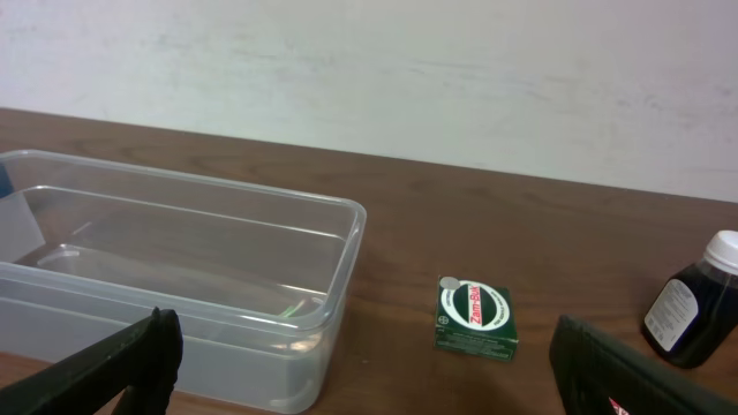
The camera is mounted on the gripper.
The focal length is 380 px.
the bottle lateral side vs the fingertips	right
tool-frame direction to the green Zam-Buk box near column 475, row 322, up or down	down
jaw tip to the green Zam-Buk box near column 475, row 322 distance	222 millimeters
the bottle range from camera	283 millimeters
